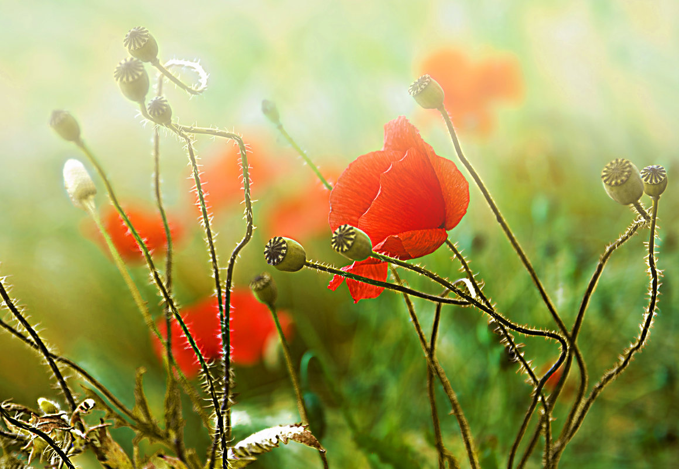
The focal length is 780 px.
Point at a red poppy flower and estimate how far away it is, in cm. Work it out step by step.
Location: (397, 201)
Endpoints: (351, 295), (428, 144)
Size in pixels = sqrt((428 - 351)^2 + (295 - 144)^2) = 169 px
Real size: about 6.5 cm
Distance from the camera = focal length * real size / size in pixels = 780 * 6.5 / 169 = 30.0 cm
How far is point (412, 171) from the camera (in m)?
0.297
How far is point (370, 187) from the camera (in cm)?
31.7
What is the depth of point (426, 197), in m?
0.301
